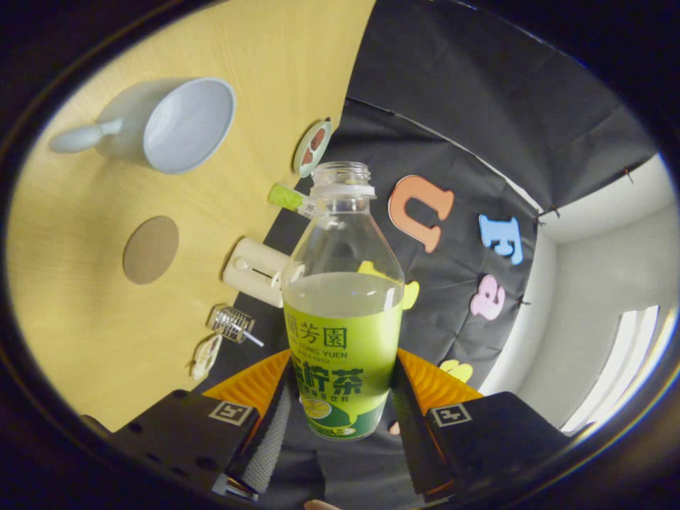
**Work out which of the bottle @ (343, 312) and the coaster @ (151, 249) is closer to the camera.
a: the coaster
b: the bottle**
b

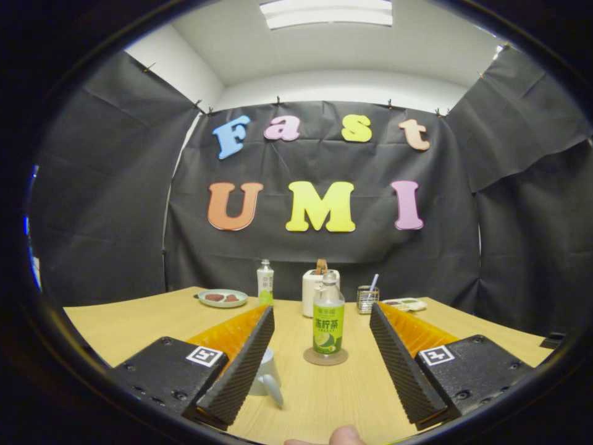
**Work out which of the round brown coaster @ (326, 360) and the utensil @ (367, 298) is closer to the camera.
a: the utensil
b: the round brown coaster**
b

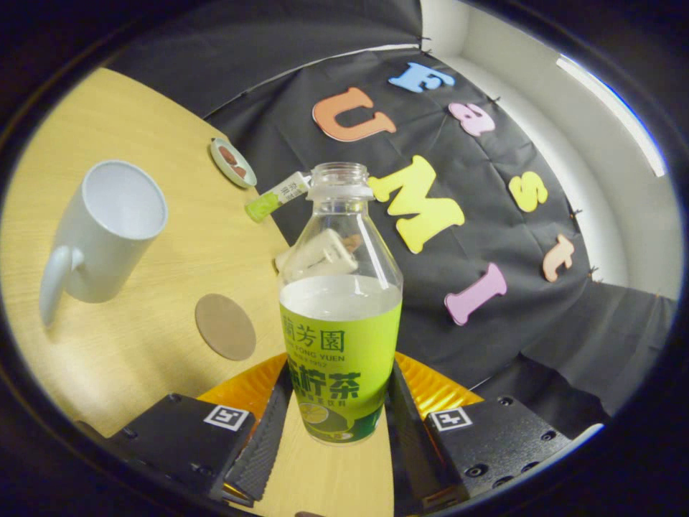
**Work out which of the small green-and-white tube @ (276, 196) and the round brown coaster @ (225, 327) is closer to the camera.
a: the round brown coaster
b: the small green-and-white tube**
a

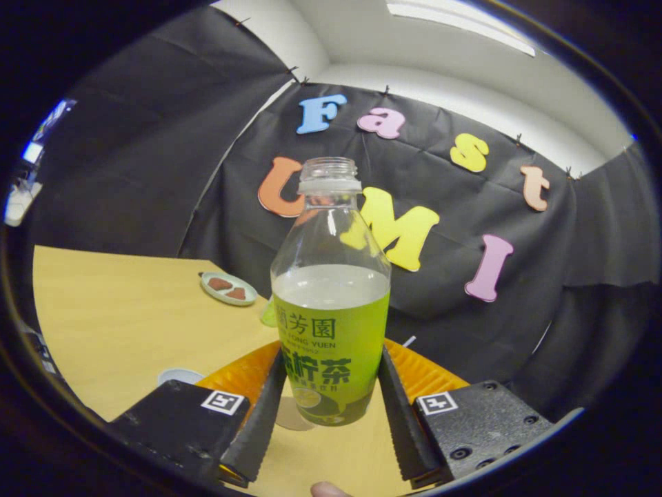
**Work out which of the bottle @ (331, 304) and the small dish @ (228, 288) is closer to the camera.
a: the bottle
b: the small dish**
a

